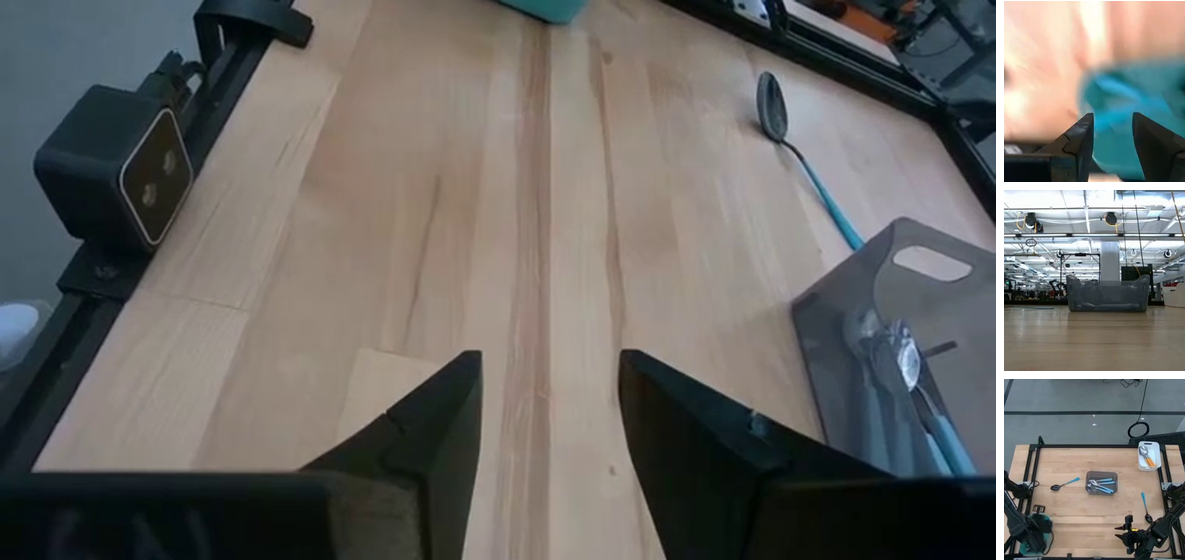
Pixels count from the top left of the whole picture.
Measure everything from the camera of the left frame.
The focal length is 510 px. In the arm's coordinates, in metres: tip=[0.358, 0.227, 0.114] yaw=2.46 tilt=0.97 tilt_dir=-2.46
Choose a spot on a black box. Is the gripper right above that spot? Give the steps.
Black box: at (115, 172)
Going straight down, the gripper lands at: (438, 483)
Error right in the image ≈ -0.129 m
Error up in the image ≈ 0.080 m
Image right, in the arm's axes = (cos(yaw), sin(yaw)) = (cos(2.46), sin(2.46)) = (-0.777, 0.630)
Image up, in the arm's axes = (-sin(yaw), cos(yaw)) = (-0.630, -0.777)
Move = error right × image right + error up × image up = -0.129 × (-0.777, 0.630) + 0.080 × (-0.630, -0.777) = (0.050, -0.143) m
New position = tip + move = (0.358, 0.227) + (0.050, -0.143) = (0.408, 0.084) m
Length of the move = √(0.050² + (-0.143)²) = 0.151 m
Lined up (within 0.02 m)? 0.151 ≥ 0.02, so no
